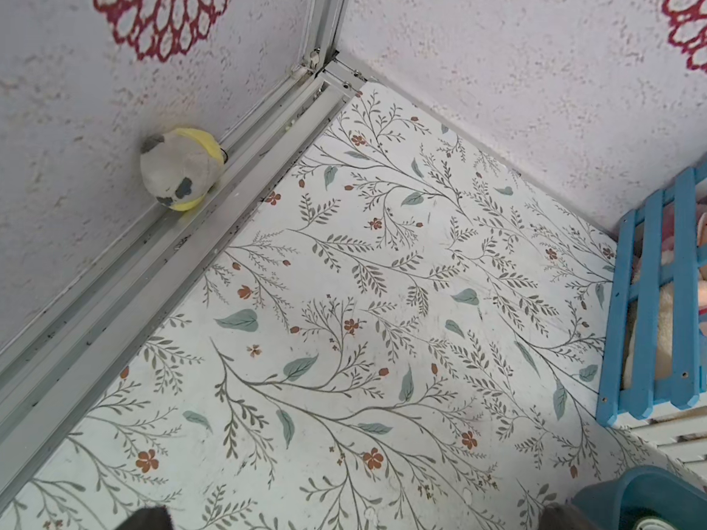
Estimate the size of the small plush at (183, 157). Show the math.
Physical span ≈ 7.2 cm
Edges: (156, 199), (202, 130)
Apparent span = √((202 - 156)² + (199 - 130)²) = 83 px
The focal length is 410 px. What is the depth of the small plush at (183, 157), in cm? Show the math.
Distance from the camera = focal length · physical span / apparent span = 410 · 7.2 / 83 = 35.6 cm
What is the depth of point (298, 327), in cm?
34.6
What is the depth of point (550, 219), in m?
0.502
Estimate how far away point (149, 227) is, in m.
0.377
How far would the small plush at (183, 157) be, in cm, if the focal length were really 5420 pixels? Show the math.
Distance from the camera = focal length · physical span / apparent span = 5420 · 7.2 / 83 = 470.2 cm
